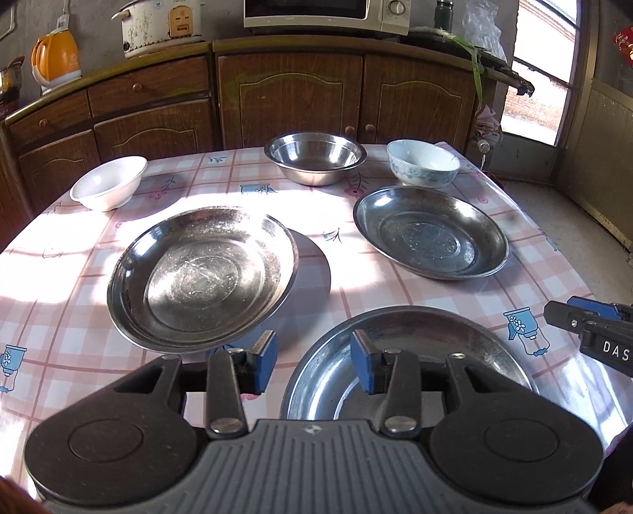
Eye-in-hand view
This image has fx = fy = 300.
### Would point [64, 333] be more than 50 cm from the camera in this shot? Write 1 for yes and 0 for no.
0

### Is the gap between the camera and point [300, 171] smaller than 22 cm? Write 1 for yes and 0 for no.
0

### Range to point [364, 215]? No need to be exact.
I'd estimate 39 cm.

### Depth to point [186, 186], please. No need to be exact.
Roughly 47 cm from the viewpoint.

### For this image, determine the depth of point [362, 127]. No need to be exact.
Point [362, 127] sits about 75 cm away.

